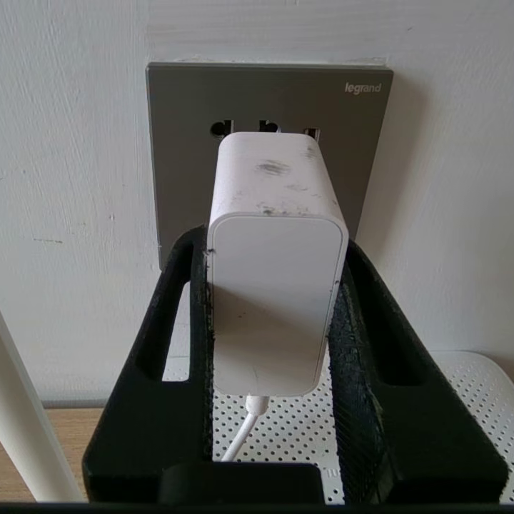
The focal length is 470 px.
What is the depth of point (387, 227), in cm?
20.9
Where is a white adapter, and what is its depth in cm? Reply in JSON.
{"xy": [277, 241], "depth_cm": 9.1}
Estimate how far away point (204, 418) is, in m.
0.073
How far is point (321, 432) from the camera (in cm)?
21.9
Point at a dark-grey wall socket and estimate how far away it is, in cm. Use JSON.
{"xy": [321, 98], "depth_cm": 16.5}
